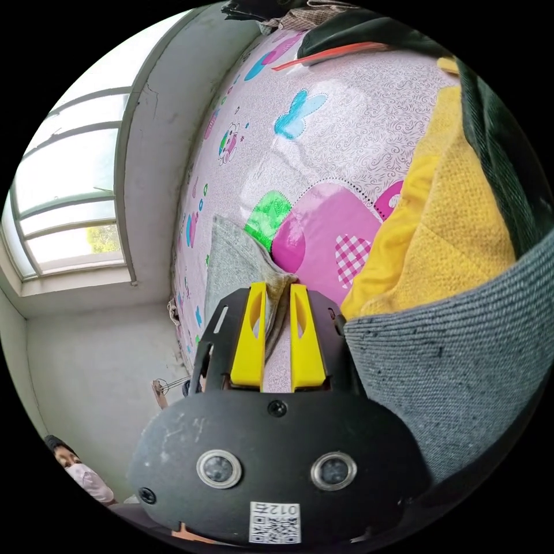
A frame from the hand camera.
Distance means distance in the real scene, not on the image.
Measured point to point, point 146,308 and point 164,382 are 1.4m apart.
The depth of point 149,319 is 2.4m.
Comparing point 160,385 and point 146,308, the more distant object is point 146,308.
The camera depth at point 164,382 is 1.9m.
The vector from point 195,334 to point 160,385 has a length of 1.2m.
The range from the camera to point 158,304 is 2.6m.
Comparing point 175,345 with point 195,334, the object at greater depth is point 175,345.
